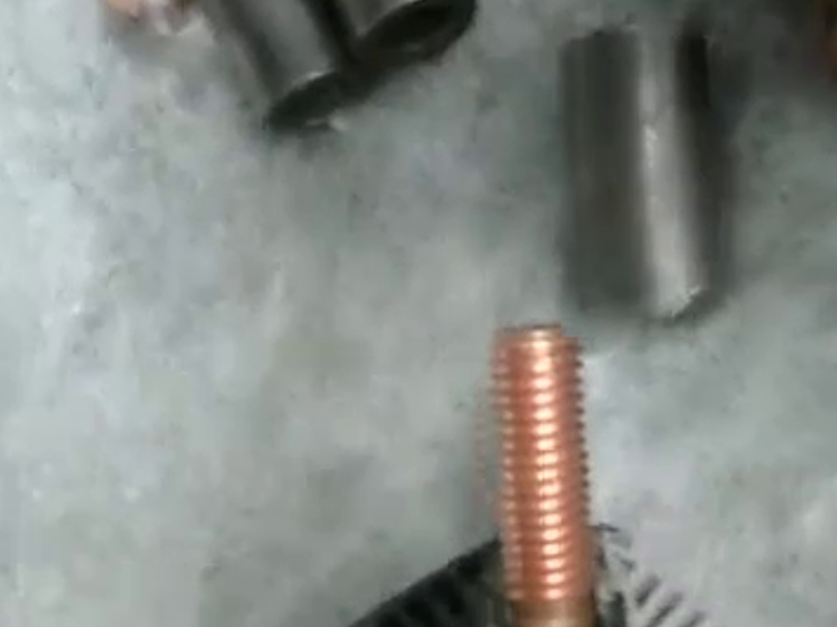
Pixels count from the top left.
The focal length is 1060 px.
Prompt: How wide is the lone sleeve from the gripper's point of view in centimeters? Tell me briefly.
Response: 1.9 cm

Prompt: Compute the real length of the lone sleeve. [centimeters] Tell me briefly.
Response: 3.3 cm or so.

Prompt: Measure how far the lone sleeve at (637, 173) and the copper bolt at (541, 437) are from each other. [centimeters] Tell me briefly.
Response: approx 3.3 cm

